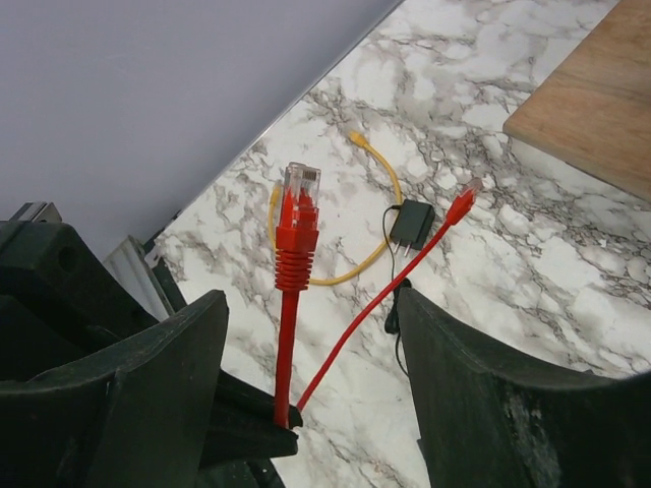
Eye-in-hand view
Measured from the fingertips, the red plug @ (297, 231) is 3 centimeters away.
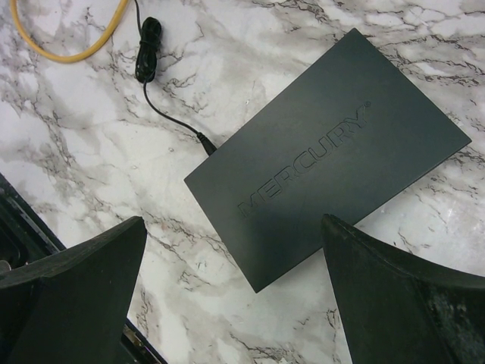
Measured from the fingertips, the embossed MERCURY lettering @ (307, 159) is 7 centimeters away.
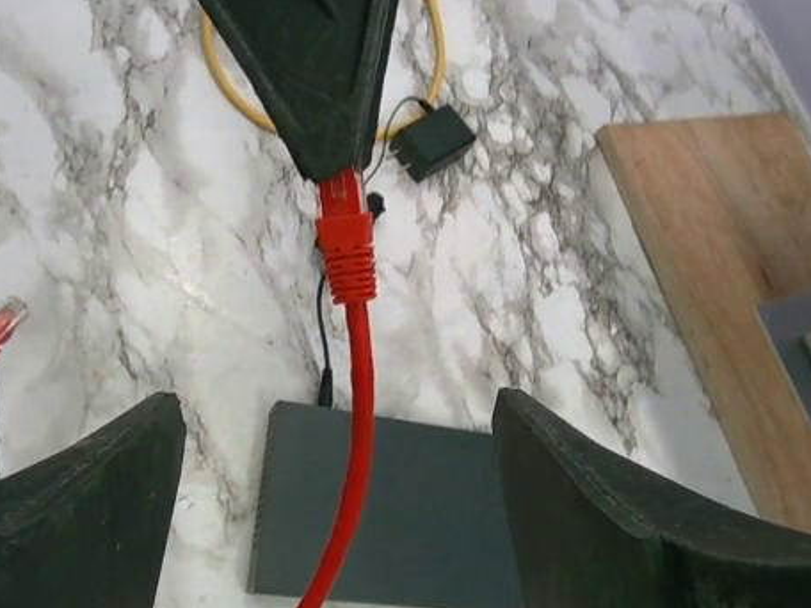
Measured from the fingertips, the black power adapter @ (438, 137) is 36 centimeters away.
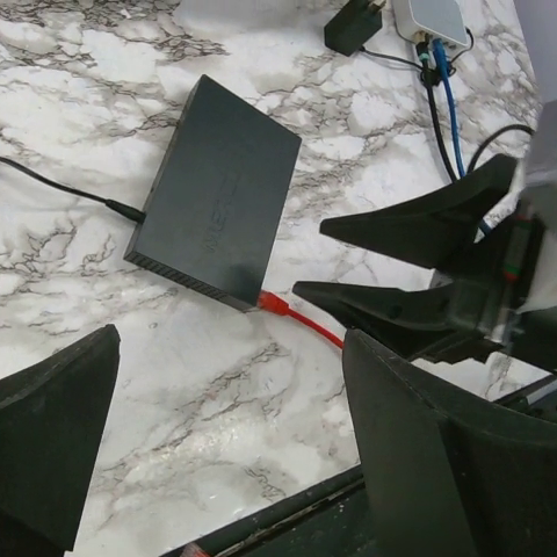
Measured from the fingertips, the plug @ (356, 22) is 42 centimeters away.
